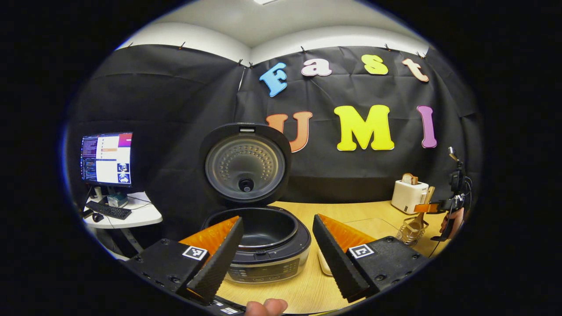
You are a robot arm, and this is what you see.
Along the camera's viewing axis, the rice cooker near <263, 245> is 17cm out.
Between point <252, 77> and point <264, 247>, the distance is 126cm.
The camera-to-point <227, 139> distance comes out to 26cm.
